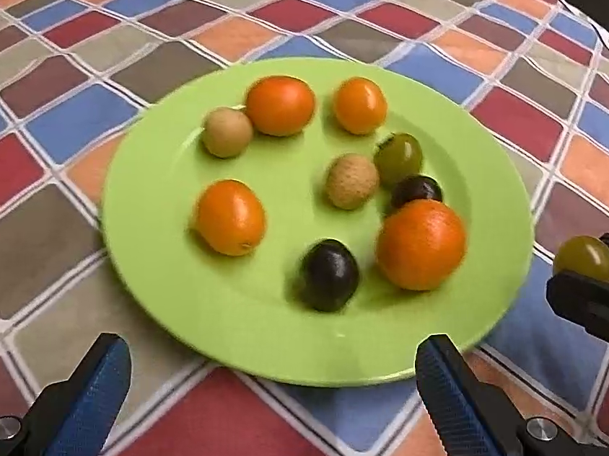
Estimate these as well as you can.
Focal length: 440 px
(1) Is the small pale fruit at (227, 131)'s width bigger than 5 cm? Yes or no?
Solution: No.
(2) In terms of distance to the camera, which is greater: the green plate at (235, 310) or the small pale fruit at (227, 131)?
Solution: The small pale fruit.
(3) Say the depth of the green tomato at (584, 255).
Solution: 5.6 in.
